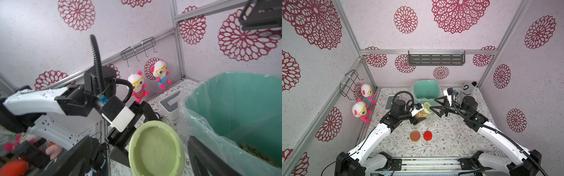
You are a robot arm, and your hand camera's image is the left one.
I'm wondering how far point (229, 63) is from point (35, 124). Answer in centimeters. Roughly is fine.
Answer: 88 centimeters.
Check whether the distance from the camera to point (114, 8) exceeds 30 centimeters.
Answer: Yes.
Work out how far point (136, 142) is from the camera's viewpoint. Answer in centimeters. Roughly is fine.
Answer: 13 centimeters.
Which is nearer to us in this shot, point (28, 168) or point (35, 124)?
Answer: Point (35, 124).
point (193, 140) further than 13 centimeters from cam
Answer: No.
What is the true 3D distance from point (98, 124) to point (28, 168) (centimeters)? Roughly is fine.
Answer: 42 centimeters.
Which is farther out, point (98, 124) or point (229, 63)?
Answer: Point (98, 124).
